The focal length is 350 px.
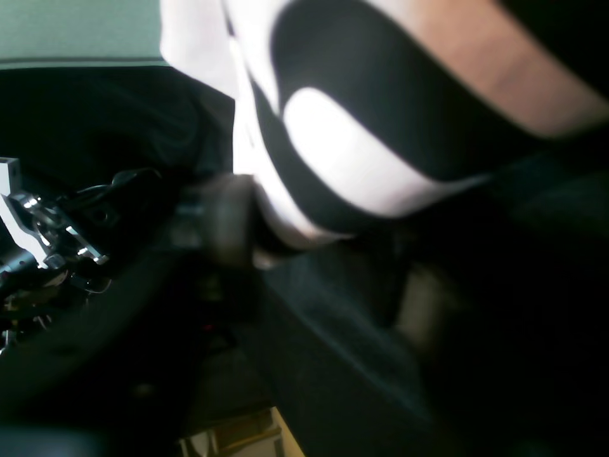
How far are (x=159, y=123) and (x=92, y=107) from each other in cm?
7.8

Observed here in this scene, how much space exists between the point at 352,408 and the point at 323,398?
4.2 centimetres

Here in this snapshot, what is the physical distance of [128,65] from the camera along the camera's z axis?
0.42 metres

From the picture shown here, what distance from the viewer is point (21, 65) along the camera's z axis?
1.252ft

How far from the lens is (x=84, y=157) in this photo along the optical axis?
458mm

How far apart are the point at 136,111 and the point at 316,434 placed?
41.9 cm

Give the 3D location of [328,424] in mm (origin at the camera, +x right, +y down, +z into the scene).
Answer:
(17, 140, 246)

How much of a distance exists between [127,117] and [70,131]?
0.07 metres

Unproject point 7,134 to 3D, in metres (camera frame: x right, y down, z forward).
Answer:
(-0.348, -0.110, 0.411)

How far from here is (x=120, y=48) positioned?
0.41 m

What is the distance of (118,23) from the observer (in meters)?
0.41

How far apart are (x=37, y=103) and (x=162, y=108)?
0.445 feet

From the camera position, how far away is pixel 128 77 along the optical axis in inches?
16.83

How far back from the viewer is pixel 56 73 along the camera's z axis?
0.40 meters

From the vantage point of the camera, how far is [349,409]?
209mm

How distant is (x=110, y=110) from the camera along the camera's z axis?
43.9 cm

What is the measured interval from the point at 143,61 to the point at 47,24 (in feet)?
0.33

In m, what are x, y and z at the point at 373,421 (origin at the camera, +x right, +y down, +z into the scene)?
(0.038, 0.104, 0.187)
